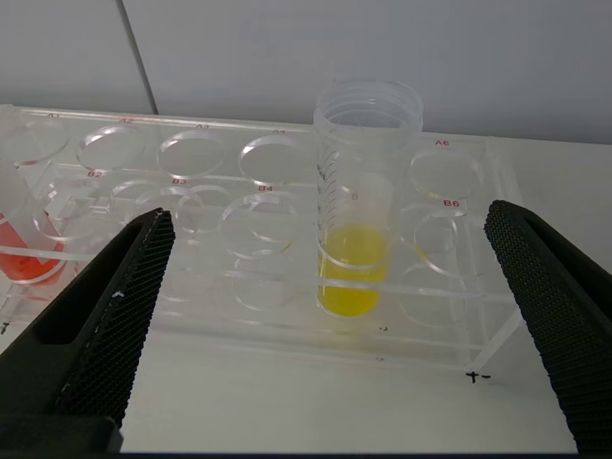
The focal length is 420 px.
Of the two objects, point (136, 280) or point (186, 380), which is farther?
point (186, 380)

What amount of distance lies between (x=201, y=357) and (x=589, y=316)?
16.1 cm

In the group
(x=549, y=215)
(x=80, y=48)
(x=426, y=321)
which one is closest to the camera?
(x=426, y=321)

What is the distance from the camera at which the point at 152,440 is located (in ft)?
0.56

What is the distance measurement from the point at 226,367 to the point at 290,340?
32mm

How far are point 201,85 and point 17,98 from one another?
0.520 feet

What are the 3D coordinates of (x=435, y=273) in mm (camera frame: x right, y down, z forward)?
(67, 23, 218)

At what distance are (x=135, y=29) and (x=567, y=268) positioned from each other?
290mm

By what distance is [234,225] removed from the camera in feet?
0.77

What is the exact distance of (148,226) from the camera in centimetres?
10.9

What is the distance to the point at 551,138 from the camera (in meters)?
0.32

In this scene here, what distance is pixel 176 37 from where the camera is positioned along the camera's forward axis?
0.916ft

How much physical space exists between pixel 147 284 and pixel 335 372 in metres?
0.12

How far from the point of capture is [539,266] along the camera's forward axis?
9.6 cm

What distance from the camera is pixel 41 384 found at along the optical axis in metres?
0.07

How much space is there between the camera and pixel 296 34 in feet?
0.89

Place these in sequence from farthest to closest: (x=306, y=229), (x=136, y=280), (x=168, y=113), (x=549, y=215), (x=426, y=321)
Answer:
(x=168, y=113)
(x=549, y=215)
(x=306, y=229)
(x=426, y=321)
(x=136, y=280)

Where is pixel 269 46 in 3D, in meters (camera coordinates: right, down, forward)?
(-0.024, -0.123, 0.280)

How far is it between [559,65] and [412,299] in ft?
0.64

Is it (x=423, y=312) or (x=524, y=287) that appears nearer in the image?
(x=524, y=287)

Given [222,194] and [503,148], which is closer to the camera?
[222,194]

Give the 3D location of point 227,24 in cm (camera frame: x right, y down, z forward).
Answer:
(-5.1, -13.3, 27.0)

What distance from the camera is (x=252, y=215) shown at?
239 mm
